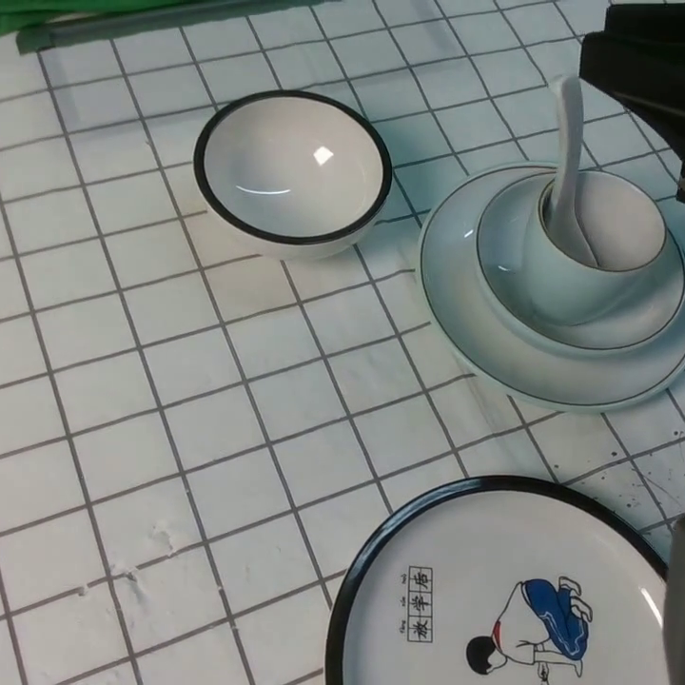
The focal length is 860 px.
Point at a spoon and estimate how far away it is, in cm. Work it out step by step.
Pixel: (564, 229)
Edges: (556, 79), (572, 257)
Size in pixels = sqrt((572 - 556)^2 + (257 - 79)^2) = 179 px
Real size: about 9.7 cm
Depth = focal length * real size / size in pixels = 860 * 9.7 / 179 = 46.6 cm
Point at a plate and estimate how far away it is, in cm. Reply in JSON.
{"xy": [500, 593], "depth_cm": 44.5}
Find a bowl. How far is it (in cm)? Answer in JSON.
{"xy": [293, 167], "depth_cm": 53.0}
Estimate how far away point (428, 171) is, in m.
0.581
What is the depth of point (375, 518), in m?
0.459
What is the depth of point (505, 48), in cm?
65.1
